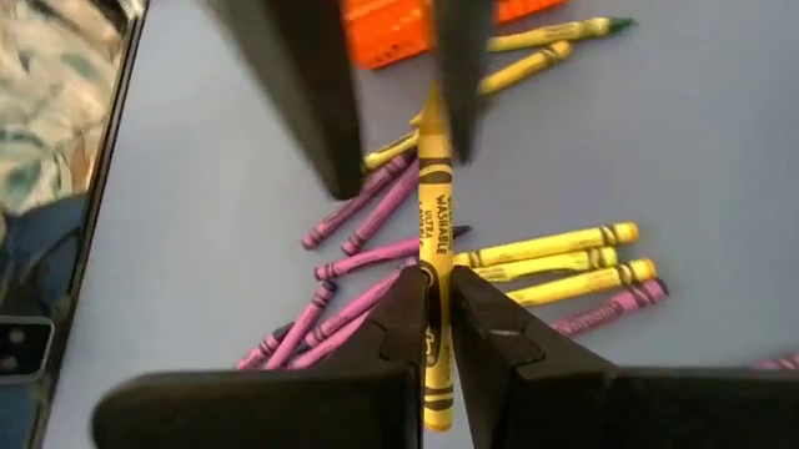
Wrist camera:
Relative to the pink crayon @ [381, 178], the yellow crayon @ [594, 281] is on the right in the image.
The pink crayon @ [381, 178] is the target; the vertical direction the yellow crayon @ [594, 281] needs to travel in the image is up.
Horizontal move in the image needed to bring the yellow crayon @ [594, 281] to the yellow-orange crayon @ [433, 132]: left.
